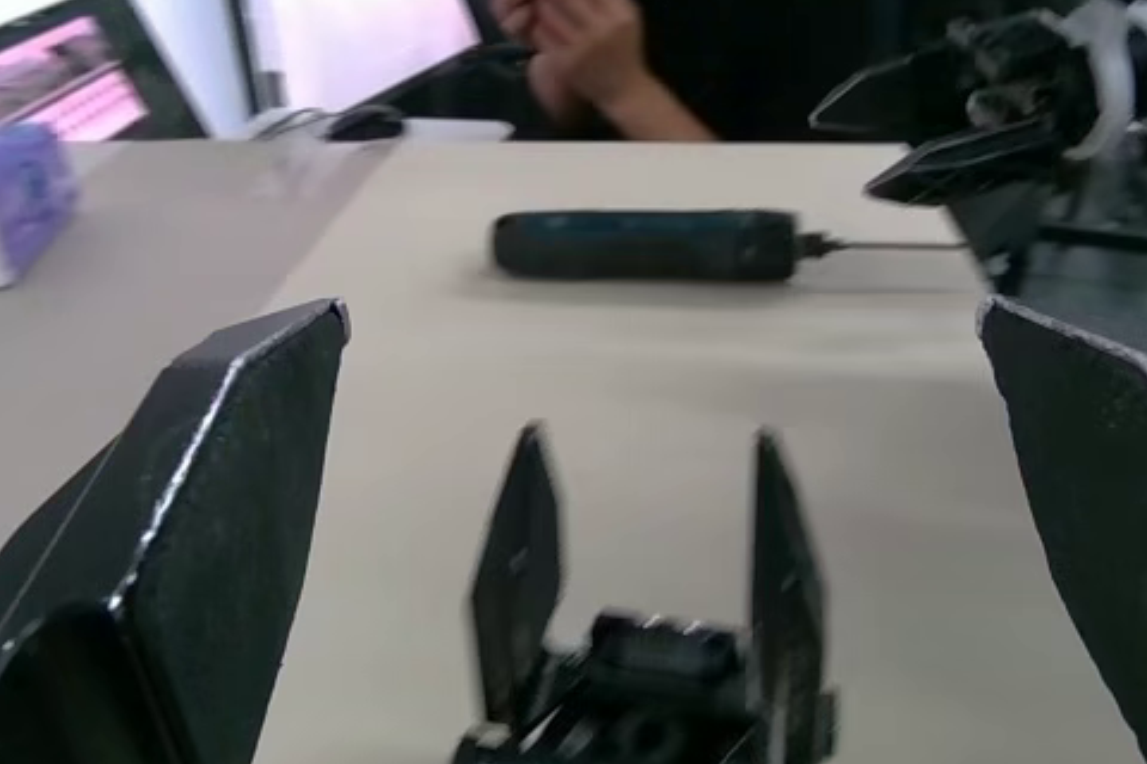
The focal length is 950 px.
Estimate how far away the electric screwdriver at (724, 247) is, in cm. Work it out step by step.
Actual size ≈ 25.4 cm
Endpoints: (493, 247), (949, 247)
Size in pixels = 949 - 493 = 456 px
Depth = focal length · actual size / size in pixels = 950 · 25.4 / 456 = 52.9 cm
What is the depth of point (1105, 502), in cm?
7.9
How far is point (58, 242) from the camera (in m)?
0.585
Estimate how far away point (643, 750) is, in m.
0.208
